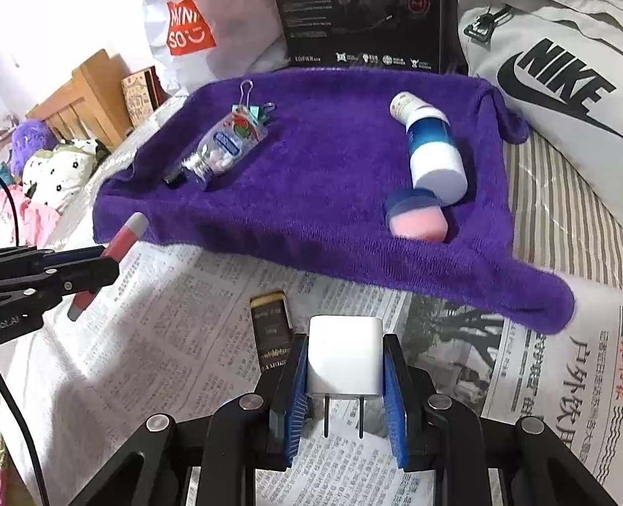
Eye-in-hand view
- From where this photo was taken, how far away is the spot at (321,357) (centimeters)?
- Roughly 10.3 centimetres
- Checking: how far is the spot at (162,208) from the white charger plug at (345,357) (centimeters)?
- Roughly 18.3 centimetres
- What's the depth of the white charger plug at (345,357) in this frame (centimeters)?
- Roughly 10.1 centimetres
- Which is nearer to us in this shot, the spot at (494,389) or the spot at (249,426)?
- The spot at (249,426)
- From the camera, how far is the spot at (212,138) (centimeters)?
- Roughly 24.8 centimetres
